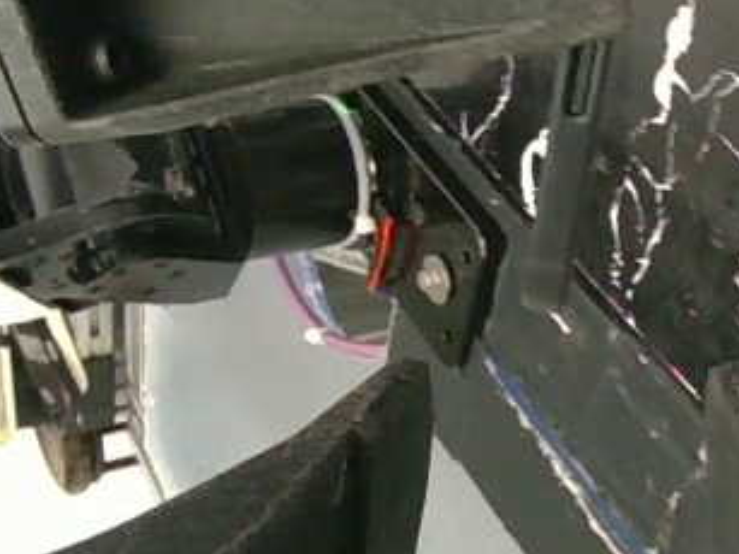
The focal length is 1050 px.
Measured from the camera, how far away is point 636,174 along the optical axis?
11.82 inches

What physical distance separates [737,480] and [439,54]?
0.242 feet

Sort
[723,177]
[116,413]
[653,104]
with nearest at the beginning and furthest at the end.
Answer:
[723,177] < [653,104] < [116,413]

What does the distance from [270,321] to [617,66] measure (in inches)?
13.98

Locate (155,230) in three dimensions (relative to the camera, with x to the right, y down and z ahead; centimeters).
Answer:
(-7.0, -1.6, 38.1)

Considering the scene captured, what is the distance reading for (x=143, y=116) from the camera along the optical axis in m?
0.155

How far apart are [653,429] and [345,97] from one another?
20.2 cm

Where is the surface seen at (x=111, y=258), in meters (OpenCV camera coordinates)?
(-0.083, -0.006, 0.381)

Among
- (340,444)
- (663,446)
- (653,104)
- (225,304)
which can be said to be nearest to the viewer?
(340,444)

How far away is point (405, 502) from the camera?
13.2cm

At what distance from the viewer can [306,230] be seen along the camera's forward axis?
1.421 feet

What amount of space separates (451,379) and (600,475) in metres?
0.096

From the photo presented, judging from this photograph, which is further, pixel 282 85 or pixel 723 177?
pixel 723 177

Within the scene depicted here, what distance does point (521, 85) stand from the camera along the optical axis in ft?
1.140

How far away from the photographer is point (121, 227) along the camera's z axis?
0.374m

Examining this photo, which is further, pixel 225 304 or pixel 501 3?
pixel 225 304

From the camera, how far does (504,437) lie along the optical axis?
400 millimetres

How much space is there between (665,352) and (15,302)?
0.771 ft

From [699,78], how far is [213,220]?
0.631ft

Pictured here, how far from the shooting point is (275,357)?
2.060 feet

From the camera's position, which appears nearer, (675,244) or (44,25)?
(44,25)

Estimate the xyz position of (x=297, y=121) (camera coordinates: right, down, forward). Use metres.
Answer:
(-0.026, -0.062, 0.430)

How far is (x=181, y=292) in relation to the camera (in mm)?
420
